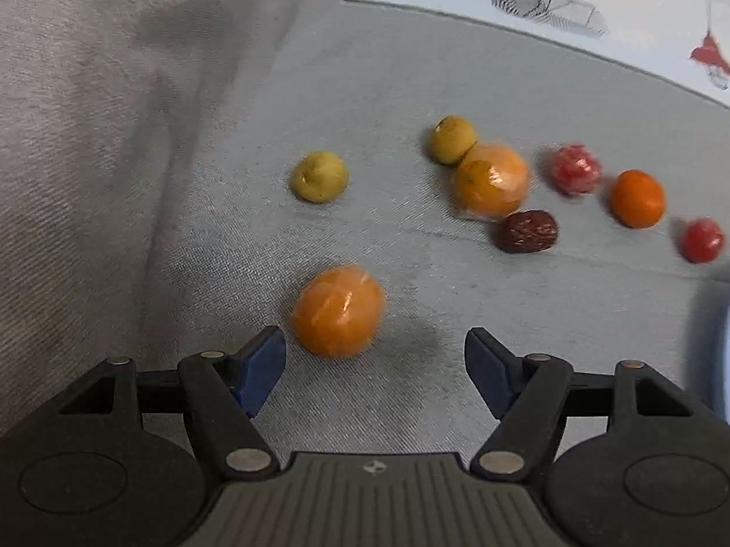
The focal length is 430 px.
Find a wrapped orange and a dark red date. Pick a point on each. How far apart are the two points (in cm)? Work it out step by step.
Wrapped orange: at (337, 312), depth ≈ 16.8 cm
Dark red date: at (525, 231), depth ≈ 21.1 cm
Gap across the image ≈ 9.7 cm
Depth gap = 21.1 - 16.8 = 4.3 cm
Total distance = √(gap across the image² + depth gap²) = √(9.7² + 4.3²) = 10.6 cm
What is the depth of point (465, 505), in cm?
5.1
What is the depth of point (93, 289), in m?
0.103
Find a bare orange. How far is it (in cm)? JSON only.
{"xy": [637, 198], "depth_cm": 22.8}
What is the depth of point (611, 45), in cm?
33.8
